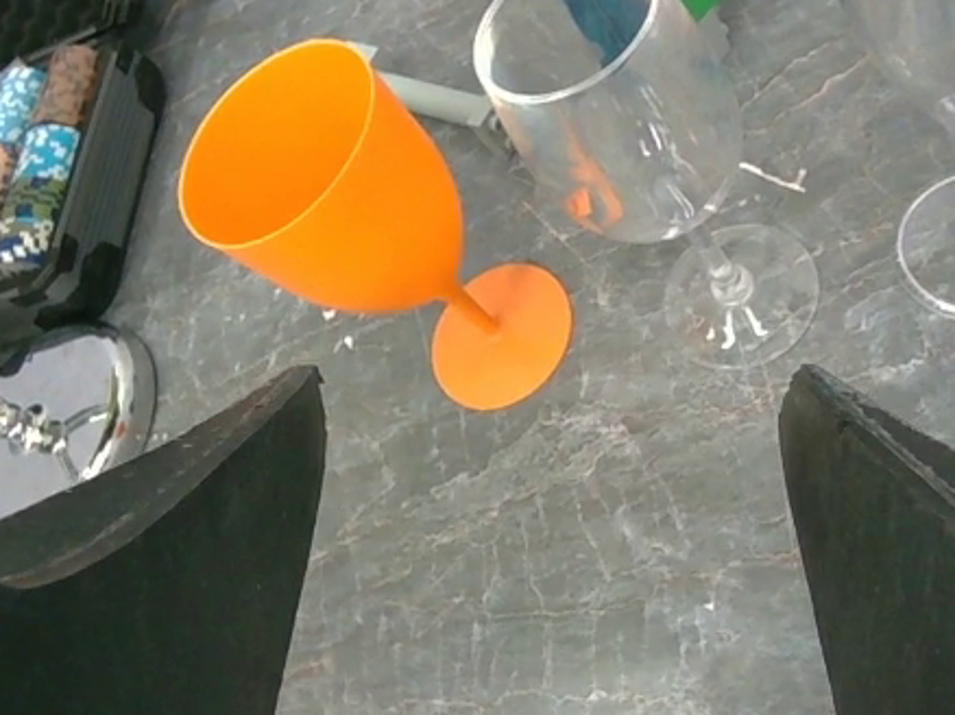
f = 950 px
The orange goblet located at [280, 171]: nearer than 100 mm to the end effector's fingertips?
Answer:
no
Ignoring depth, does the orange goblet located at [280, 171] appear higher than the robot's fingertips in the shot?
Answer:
yes
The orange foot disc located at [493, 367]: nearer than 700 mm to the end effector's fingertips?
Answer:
yes
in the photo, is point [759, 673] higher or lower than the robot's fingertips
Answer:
lower
